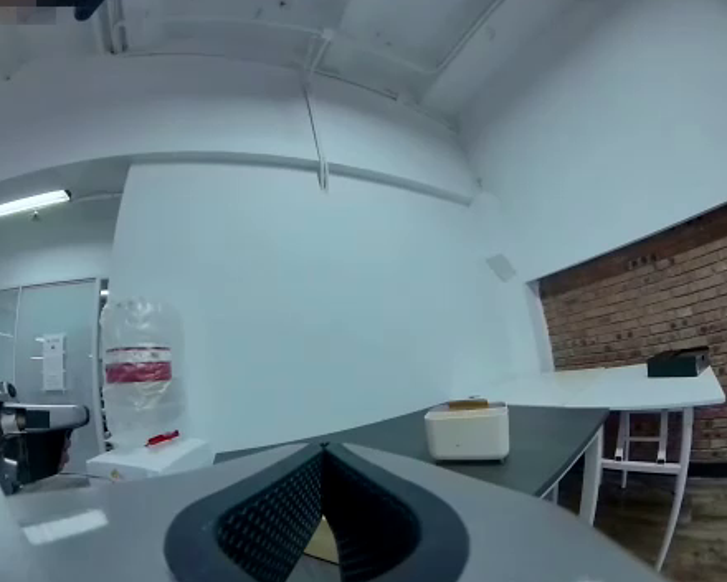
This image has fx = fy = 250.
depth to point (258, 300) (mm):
985
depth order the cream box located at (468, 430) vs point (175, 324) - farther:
point (175, 324)
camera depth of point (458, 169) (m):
1.960
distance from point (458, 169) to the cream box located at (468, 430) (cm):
203.1
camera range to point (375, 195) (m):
1.494
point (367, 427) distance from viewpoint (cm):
95.9
